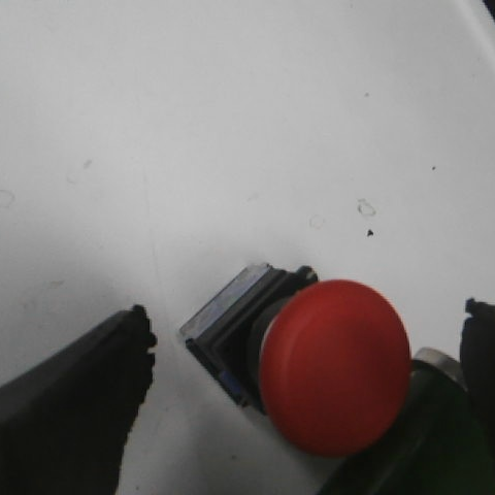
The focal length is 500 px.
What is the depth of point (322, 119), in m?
0.203
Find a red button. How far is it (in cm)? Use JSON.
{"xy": [337, 358], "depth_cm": 11.4}
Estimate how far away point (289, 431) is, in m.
0.109
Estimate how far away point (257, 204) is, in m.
0.188
